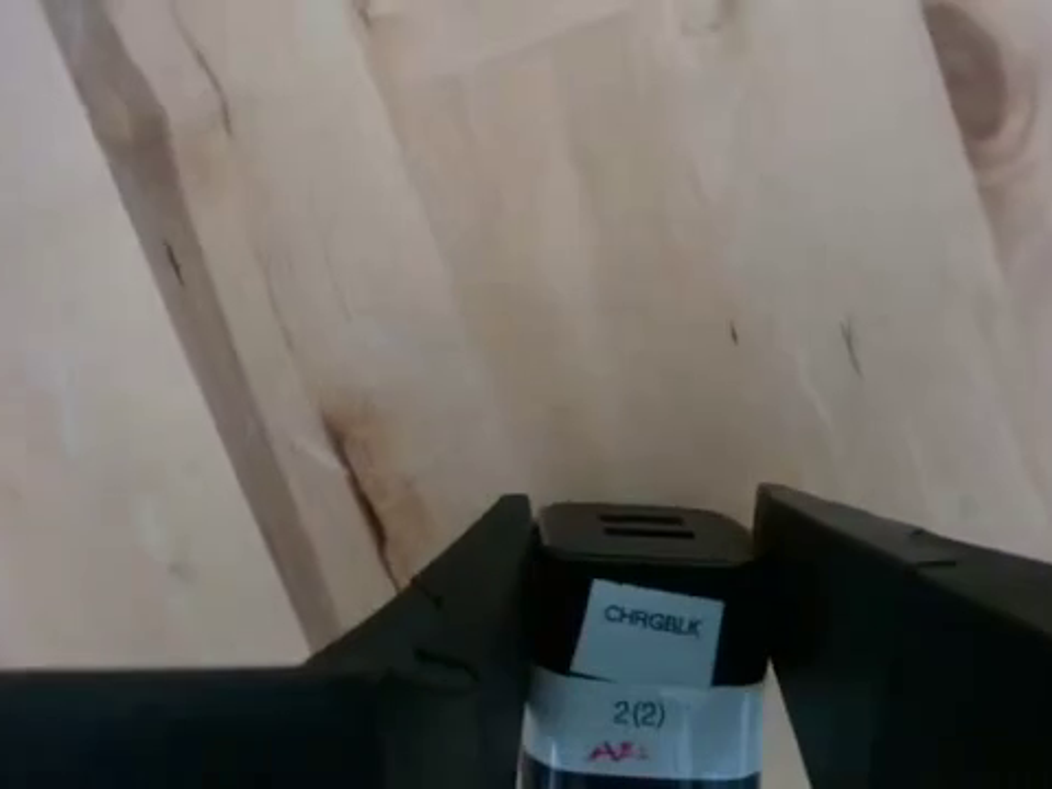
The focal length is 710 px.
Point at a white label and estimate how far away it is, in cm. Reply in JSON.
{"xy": [647, 643], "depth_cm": 8.2}
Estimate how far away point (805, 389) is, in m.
0.116
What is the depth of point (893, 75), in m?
0.115
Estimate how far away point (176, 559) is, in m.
0.113
